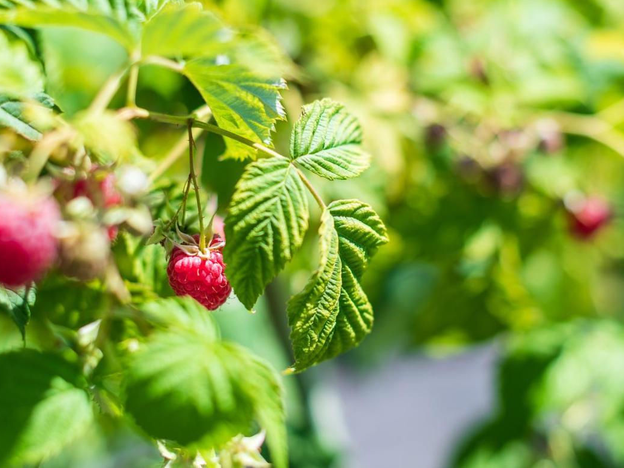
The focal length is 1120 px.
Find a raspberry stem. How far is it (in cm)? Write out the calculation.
Pixel: (195, 186)
Endpoints: (189, 120), (203, 251)
Size in pixels = √((203 − 189)² + (251 − 120)²) = 132 px
Physical size ≈ 3.4 cm
Depth = focal length × physical size ÷ size in pixels = 1120 × 3.4 ÷ 132 = 28.8 cm
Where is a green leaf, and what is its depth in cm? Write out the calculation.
Pixel: (336, 286)
Endpoints: (313, 364), (359, 202)
Size in pixels = √((359 − 313)² + (364 − 202)²) = 168 px
Physical size ≈ 4.5 cm
Depth = focal length × physical size ÷ size in pixels = 1120 × 4.5 ÷ 168 = 30.0 cm
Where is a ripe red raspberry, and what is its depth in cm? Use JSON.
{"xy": [15, 238], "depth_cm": 24.3}
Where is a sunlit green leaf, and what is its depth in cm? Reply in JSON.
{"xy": [66, 5], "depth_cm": 28.6}
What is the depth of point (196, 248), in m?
0.302
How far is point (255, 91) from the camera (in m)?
0.297
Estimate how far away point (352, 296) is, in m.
0.303
